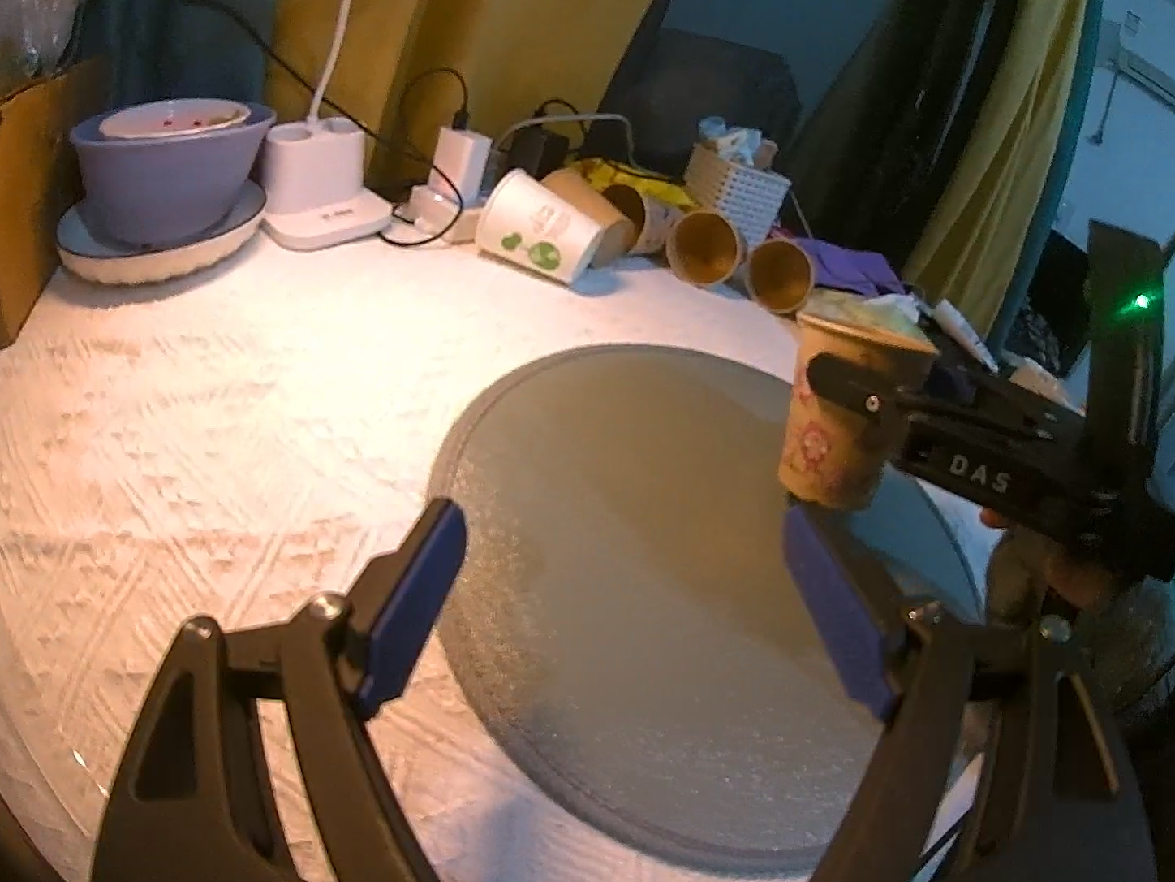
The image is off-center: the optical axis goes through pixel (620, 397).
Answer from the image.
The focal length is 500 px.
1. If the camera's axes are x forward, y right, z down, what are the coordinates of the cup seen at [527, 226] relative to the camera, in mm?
(358, -70, -117)
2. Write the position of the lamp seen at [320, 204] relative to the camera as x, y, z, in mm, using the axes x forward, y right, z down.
(329, -240, -142)
